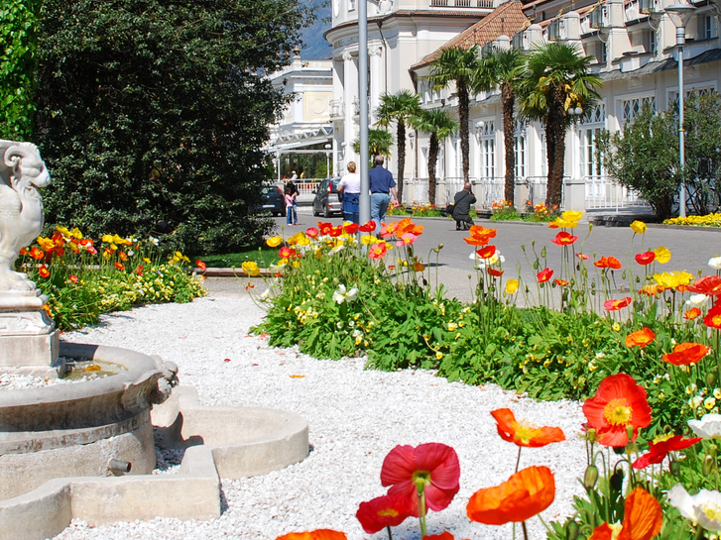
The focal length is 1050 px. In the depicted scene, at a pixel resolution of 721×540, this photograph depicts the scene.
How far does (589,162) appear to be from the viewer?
3832 centimetres

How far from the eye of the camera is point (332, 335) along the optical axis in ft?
28.7

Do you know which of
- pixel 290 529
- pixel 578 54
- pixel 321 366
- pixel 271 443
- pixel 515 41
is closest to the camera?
pixel 290 529

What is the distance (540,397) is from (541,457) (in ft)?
4.02

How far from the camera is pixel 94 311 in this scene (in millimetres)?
10591

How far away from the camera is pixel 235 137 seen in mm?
17296

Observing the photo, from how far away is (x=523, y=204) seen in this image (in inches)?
1639

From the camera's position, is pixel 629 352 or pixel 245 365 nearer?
pixel 629 352

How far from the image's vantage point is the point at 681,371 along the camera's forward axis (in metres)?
5.13

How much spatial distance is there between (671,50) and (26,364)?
1237 inches

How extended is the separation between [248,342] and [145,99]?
25.0 feet

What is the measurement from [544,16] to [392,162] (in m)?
14.2

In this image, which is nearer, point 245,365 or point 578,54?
point 245,365

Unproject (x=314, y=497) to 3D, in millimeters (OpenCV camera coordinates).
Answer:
(-207, 1051, 5038)

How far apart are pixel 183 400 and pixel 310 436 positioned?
783 millimetres

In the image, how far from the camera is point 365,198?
12696 mm

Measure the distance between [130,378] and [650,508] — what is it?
12.1 ft

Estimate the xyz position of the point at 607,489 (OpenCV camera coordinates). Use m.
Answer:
(0.63, 0.56, 2.73)

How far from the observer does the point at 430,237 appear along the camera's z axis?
2559cm

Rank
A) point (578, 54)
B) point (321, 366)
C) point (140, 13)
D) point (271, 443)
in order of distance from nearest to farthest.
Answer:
1. point (271, 443)
2. point (321, 366)
3. point (140, 13)
4. point (578, 54)

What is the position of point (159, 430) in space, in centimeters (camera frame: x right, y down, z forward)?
(-114, 90, 619)

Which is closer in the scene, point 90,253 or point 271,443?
point 271,443

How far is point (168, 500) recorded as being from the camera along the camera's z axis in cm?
470
